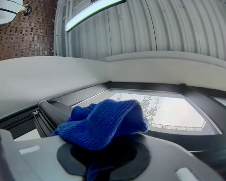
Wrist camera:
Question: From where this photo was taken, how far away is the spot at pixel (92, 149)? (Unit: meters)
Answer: 0.052 m

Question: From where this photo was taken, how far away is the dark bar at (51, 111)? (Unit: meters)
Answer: 0.188 m

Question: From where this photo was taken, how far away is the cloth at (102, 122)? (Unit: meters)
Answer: 0.062 m

